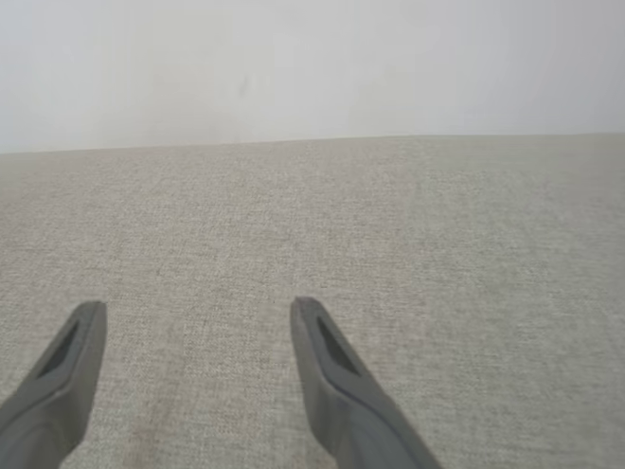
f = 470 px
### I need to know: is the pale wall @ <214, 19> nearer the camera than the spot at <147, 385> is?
no

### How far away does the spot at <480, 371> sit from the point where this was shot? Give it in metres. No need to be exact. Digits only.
0.15

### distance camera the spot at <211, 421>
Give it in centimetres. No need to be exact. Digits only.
13

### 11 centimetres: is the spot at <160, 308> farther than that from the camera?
yes

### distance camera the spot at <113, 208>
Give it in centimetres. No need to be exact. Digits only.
24

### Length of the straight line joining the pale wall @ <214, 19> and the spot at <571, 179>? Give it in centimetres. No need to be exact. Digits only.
35

